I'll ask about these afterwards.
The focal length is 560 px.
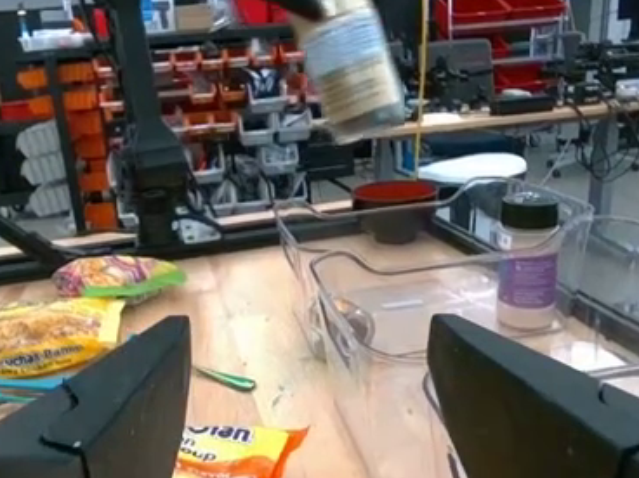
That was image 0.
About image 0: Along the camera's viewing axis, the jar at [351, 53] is 33cm out.
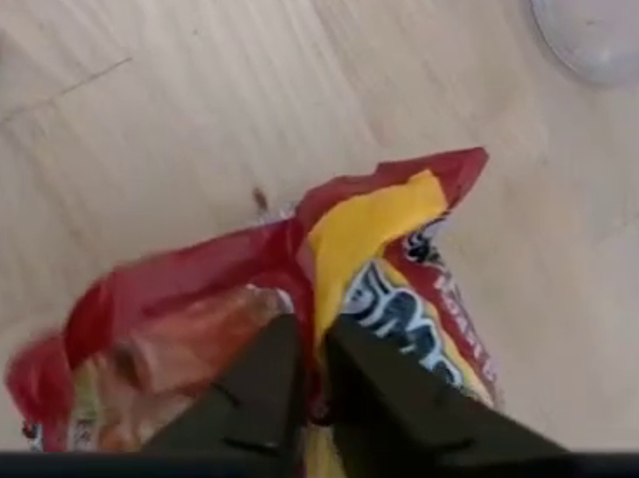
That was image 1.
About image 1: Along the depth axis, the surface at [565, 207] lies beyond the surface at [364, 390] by 9cm.
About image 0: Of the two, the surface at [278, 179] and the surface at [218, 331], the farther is the surface at [278, 179].
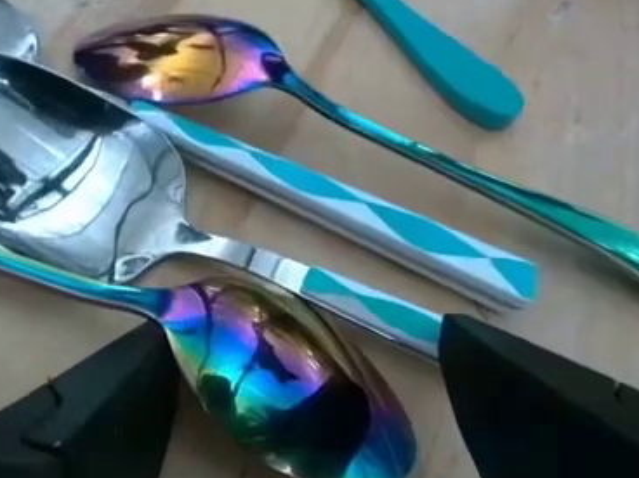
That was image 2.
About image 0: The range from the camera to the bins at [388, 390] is 29cm.
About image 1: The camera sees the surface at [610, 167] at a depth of 17cm.
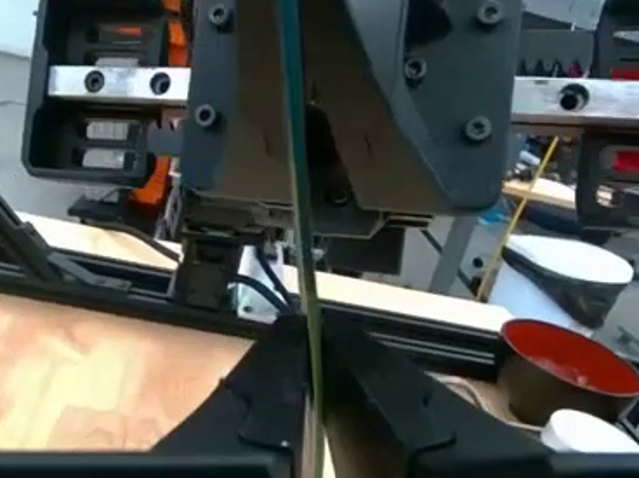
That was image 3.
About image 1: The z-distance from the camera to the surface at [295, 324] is 10cm.
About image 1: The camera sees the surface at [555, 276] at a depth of 17cm.
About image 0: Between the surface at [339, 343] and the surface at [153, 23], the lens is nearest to the surface at [339, 343].
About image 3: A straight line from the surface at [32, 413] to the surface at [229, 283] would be 20cm long.
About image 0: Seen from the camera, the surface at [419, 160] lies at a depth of 262cm.
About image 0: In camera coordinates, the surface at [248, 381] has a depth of 45cm.
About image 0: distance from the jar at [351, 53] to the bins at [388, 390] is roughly 19cm
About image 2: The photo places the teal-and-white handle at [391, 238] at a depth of 12cm.
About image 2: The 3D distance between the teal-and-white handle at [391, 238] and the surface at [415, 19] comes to 7cm.
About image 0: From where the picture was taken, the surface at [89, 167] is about 257cm away.
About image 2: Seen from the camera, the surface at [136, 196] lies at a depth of 10cm.
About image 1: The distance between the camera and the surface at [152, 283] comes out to 11cm.
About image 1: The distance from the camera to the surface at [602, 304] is 18cm.
